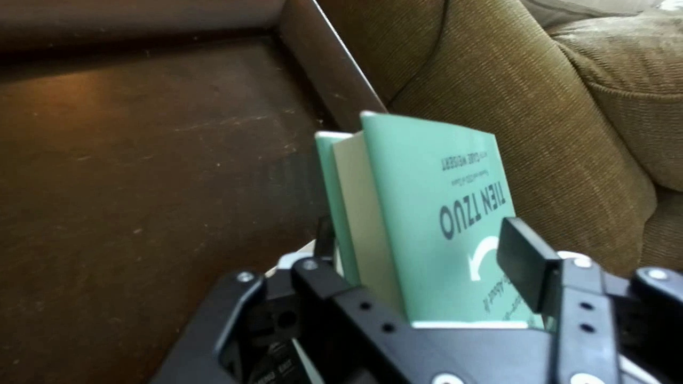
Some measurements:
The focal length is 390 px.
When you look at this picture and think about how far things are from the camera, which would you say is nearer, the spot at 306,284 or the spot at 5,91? the spot at 306,284
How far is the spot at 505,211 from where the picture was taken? 0.221 m
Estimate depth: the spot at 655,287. 0.108 m
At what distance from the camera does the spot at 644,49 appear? 0.442 m
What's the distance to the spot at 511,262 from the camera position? 0.151 m
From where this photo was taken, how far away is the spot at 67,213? 0.159 m
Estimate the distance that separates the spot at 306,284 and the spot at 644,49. 0.516 m
